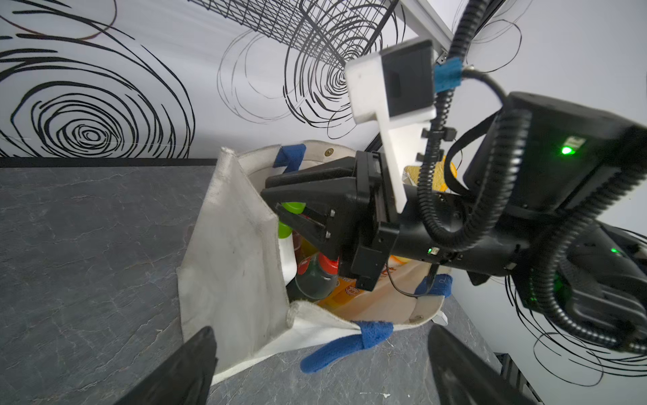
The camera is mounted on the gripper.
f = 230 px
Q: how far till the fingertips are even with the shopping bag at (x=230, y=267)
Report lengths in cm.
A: 11.2 cm
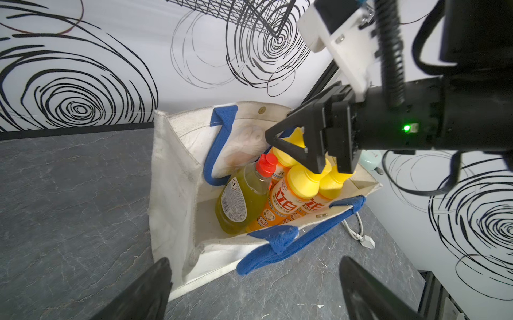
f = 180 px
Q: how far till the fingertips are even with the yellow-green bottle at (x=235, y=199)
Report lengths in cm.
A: 19.8 cm
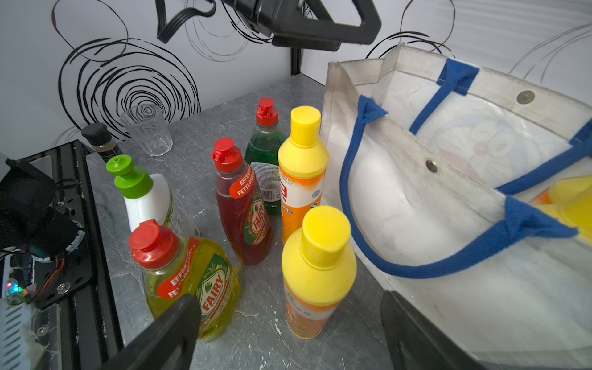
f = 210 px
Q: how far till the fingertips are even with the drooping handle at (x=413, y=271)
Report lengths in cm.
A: 9.5 cm
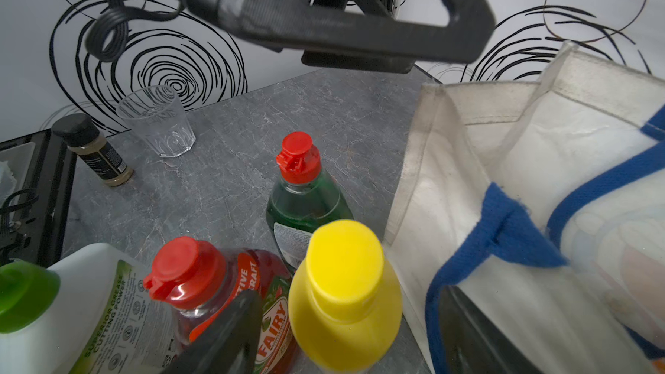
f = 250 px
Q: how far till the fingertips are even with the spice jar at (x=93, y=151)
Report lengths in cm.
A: 25.3 cm
